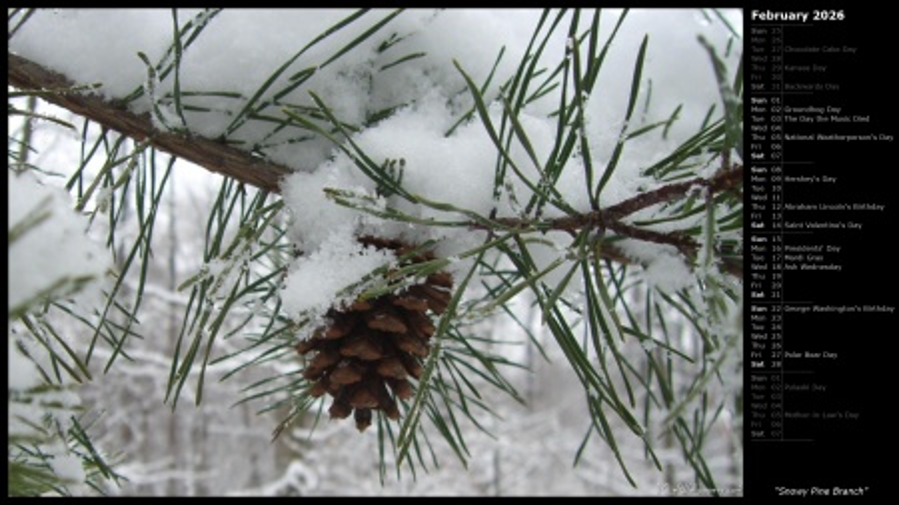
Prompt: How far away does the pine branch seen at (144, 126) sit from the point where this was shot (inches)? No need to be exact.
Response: 11 in or so.

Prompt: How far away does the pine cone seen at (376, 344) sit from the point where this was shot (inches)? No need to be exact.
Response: 10 in or so.

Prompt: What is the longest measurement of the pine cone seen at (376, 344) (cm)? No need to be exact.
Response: Around 6 cm long.

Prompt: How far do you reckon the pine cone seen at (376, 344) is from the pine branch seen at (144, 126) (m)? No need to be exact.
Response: About 0.10 m apart.

